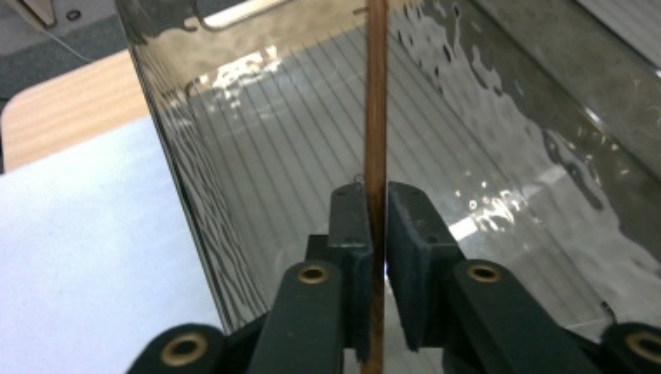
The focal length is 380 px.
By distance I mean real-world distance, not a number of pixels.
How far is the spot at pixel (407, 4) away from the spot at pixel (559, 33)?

They're about 9.3 cm apart.

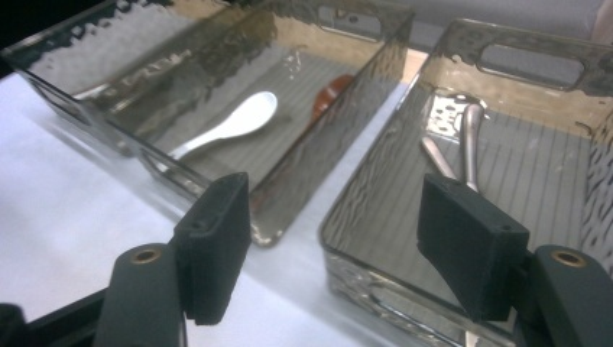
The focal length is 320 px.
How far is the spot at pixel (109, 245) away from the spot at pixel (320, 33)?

They're about 31.7 cm apart.

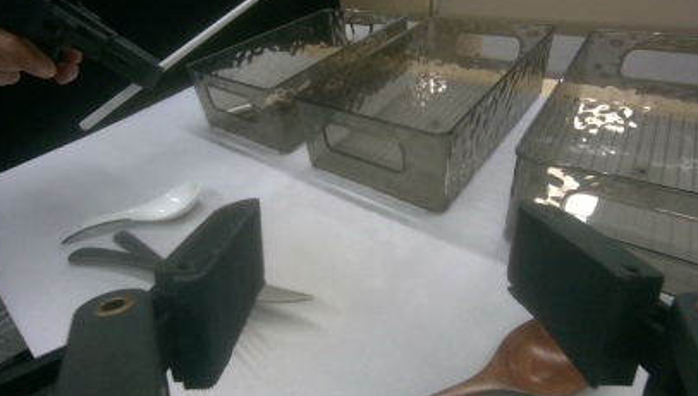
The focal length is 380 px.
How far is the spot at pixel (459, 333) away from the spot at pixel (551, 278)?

They're about 15.9 cm apart.

